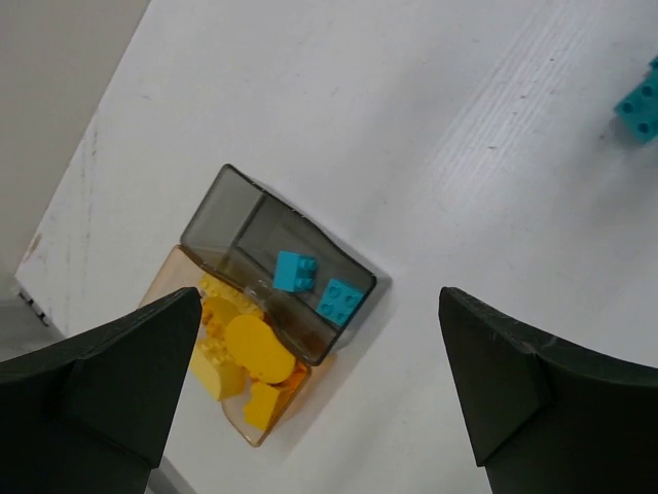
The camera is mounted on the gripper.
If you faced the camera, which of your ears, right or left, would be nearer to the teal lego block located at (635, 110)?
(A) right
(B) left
B
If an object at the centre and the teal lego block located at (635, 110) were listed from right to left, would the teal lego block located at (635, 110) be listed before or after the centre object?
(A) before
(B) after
A
